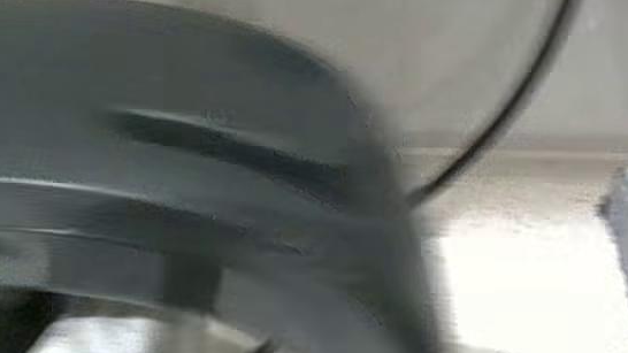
Pixel (498, 1) is at a depth of 11.1 inches.
The distance of pixel (498, 1) from pixel (607, 332) is about 5.7 inches.
Pixel (384, 54) and pixel (579, 276) sit about 5.2 inches from each other.
Pixel (607, 332) appears at a camera distance of 12.1 inches.
The distance from the camera to pixel (563, 70) is 11.8 inches.
Measured in 3D, the distance from pixel (563, 70) to pixel (613, 142) is 1.8 inches.
By my estimate, pixel (518, 44) is 11.6 inches from the camera.
The camera sees pixel (579, 276) at a depth of 12.9 inches.
